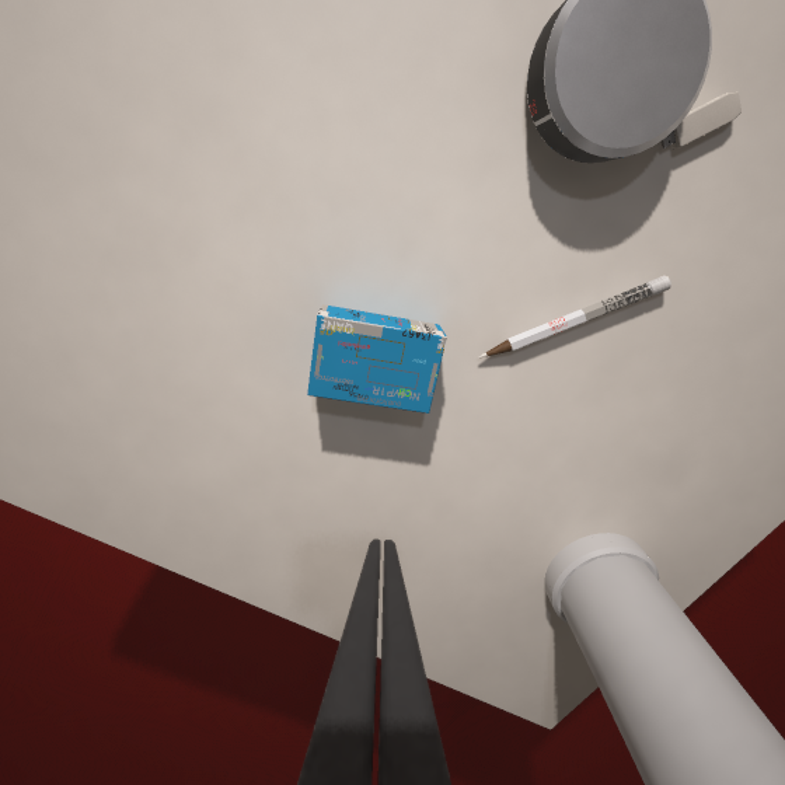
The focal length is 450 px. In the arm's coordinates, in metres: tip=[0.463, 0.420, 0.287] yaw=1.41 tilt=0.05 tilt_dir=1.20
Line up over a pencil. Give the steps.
Pencil: at (582, 316)
Going straight down, the gripper lands at: (372, 310)
Error right in the image ≈ 0.138 m
Error up in the image ≈ 0.001 m
Image right, in the arm's axes = (cos(yaw), sin(yaw)) = (cos(1.41), sin(1.41)) = (0.160, 0.987)
Image up, in the arm's axes = (-sin(yaw), cos(yaw)) = (-0.987, 0.160)
Move = error right × image right + error up × image up = 0.138 × (0.160, 0.987) + 0.001 × (-0.987, 0.160) = (0.021, 0.136) m
New position = tip + move = (0.463, 0.420) + (0.021, 0.136) = (0.484, 0.556) m
Distance to move = √(0.021² + 0.136²) = 0.138 m
Lined up before moving (within 0.02 m)? 0.138 ≥ 0.02, so no
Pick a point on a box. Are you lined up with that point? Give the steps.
Box: at (376, 359)
Going straight down, the gripper lands at: (372, 310)
Error right in the image ≈ 0.003 m
Error up in the image ≈ -0.023 m
Image right, in the arm's axes = (cos(yaw), sin(yaw)) = (cos(1.41), sin(1.41)) = (0.160, 0.987)
Image up, in the arm's axes = (-sin(yaw), cos(yaw)) = (-0.987, 0.160)
Move = error right × image right + error up × image up = 0.003 × (0.160, 0.987) + (-0.023) × (-0.987, 0.160) = (0.023, -0.001) m
New position = tip + move = (0.463, 0.420) + (0.023, -0.001) = (0.486, 0.419) m
Distance to move = √(0.023² + (-0.001)²) = 0.023 m
Lined up (within 0.02 m)? 0.023 ≥ 0.02, so no
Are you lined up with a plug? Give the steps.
Plug: at (704, 119)
Going straight down, the gripper lands at: (372, 310)
Error right in the image ≈ 0.188 m
Error up in the image ≈ 0.116 m
Image right, in the arm's axes = (cos(yaw), sin(yaw)) = (cos(1.41), sin(1.41)) = (0.160, 0.987)
Image up, in the arm's axes = (-sin(yaw), cos(yaw)) = (-0.987, 0.160)
Move = error right × image right + error up × image up = 0.188 × (0.160, 0.987) + 0.116 × (-0.987, 0.160) = (-0.084, 0.204) m
New position = tip + move = (0.463, 0.420) + (-0.084, 0.204) = (0.379, 0.624) m
Distance to move = √((-0.084)² + 0.204²) = 0.221 m
Lined up (within 0.02 m)? 0.221 ≥ 0.02, so no
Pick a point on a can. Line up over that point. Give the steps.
Can: at (617, 74)
Going straight down, the gripper lands at: (372, 310)
Error right in the image ≈ 0.120 m
Error up in the image ≈ 0.127 m
Image right, in the arm's axes = (cos(yaw), sin(yaw)) = (cos(1.41), sin(1.41)) = (0.160, 0.987)
Image up, in the arm's axes = (-sin(yaw), cos(yaw)) = (-0.987, 0.160)
Move = error right × image right + error up × image up = 0.120 × (0.160, 0.987) + 0.127 × (-0.987, 0.160) = (-0.106, 0.139) m
New position = tip + move = (0.463, 0.420) + (-0.106, 0.139) = (0.357, 0.559) m
Distance to move = √((-0.106)² + 0.139²) = 0.175 m
Lined up before moving (within 0.02 m)? 0.175 ≥ 0.02, so no
